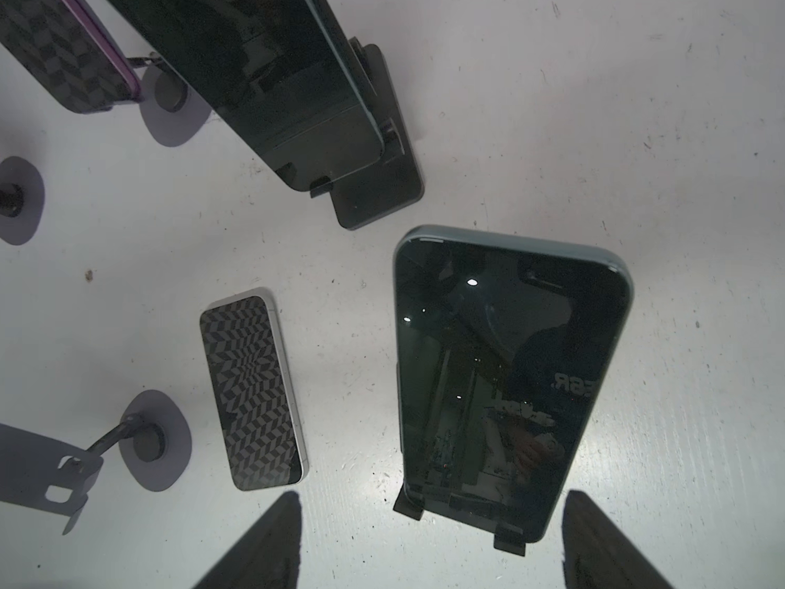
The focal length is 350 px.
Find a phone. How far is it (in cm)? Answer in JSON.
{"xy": [507, 382], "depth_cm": 12.4}
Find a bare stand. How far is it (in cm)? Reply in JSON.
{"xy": [18, 465], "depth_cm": 25.1}
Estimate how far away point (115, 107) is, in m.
0.342
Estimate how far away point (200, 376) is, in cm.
32.2
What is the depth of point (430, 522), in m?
0.266
